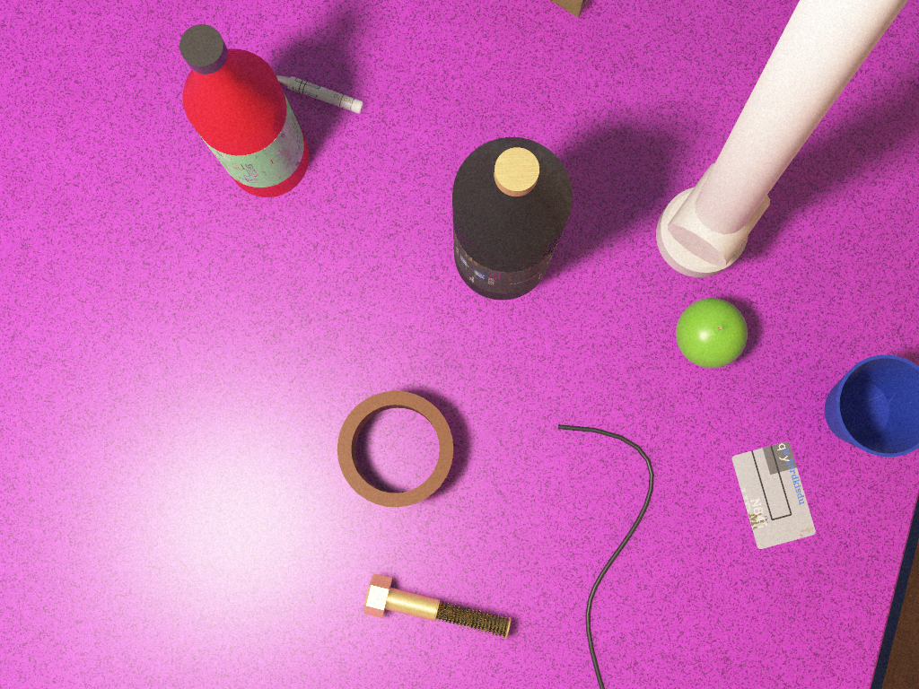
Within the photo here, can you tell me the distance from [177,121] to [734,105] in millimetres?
516

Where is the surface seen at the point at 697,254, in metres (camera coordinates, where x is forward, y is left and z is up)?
(1.084, -0.204, 0.077)

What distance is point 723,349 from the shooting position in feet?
3.584

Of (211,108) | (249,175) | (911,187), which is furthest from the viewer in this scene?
(911,187)

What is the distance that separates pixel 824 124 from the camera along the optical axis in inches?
45.99

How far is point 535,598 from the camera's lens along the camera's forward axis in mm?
1122

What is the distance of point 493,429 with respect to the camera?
1.138m

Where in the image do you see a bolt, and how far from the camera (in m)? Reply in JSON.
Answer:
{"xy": [428, 608], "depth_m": 1.096}

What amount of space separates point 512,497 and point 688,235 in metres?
0.281

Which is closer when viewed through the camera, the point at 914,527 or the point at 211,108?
the point at 211,108

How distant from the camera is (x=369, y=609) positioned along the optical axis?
3.596 feet

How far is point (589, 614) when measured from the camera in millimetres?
1117

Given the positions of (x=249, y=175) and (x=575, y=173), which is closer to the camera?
(x=249, y=175)

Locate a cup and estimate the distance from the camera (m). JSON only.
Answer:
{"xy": [877, 406], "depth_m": 1.136}

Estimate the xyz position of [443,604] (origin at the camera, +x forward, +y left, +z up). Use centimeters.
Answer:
(110.7, 1.4, -22.8)

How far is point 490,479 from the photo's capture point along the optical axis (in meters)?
1.133

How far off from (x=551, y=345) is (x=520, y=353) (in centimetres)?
2.9

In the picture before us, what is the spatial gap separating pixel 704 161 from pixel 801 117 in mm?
425

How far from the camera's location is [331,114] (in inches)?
46.05
